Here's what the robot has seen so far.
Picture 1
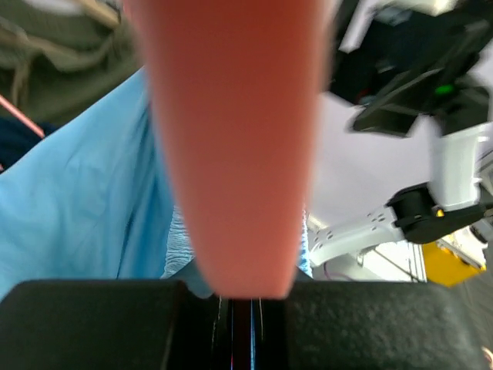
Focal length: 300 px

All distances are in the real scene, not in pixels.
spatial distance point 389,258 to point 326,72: 90.7 cm
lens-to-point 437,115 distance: 37.0 cm
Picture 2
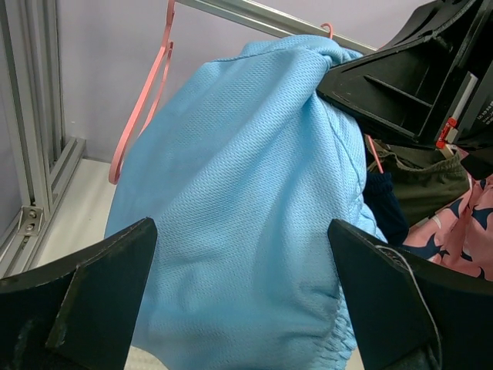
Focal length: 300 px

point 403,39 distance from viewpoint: 20.6 cm
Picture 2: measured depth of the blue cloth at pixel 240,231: 16.0 cm
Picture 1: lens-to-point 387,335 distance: 3.6 cm
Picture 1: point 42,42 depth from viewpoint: 40.6 cm
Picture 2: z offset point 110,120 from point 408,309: 71.1 cm
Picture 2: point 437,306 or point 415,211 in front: point 437,306
